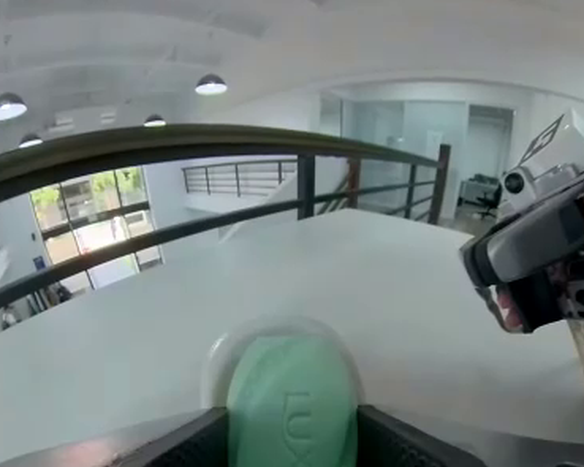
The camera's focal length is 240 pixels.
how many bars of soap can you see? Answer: there's just one bar of soap.
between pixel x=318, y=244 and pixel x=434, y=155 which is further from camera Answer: I think pixel x=434, y=155.
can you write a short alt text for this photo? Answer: a wide-angle view from a robot gripper over a white table, with a dark railing and a bright open building behind it.
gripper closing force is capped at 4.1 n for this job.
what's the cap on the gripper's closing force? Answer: the closing force is capped at 4.1 n.
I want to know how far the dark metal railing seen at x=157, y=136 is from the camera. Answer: Its depth is about 0.55 m.
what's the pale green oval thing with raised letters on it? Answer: a bar of soap
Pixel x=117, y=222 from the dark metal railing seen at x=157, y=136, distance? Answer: It's about 8.54 m.
